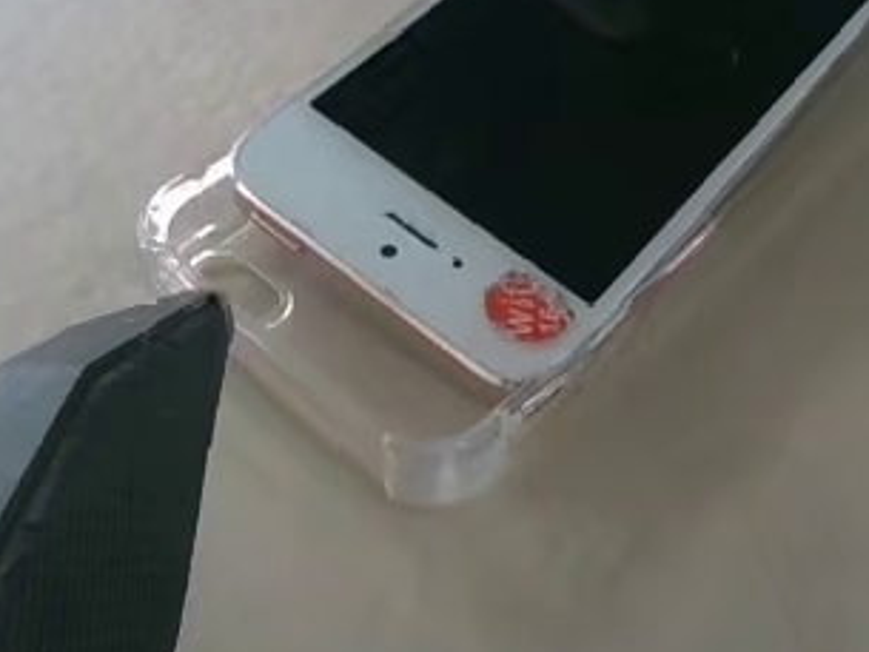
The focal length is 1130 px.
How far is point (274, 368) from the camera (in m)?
0.142
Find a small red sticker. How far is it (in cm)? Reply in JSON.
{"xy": [525, 308], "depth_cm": 14.4}
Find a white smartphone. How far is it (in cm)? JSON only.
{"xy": [525, 146], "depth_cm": 15.9}
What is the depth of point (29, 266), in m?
0.149
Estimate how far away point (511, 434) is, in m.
0.140
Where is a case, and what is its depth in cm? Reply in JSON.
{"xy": [437, 437], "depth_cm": 13.8}
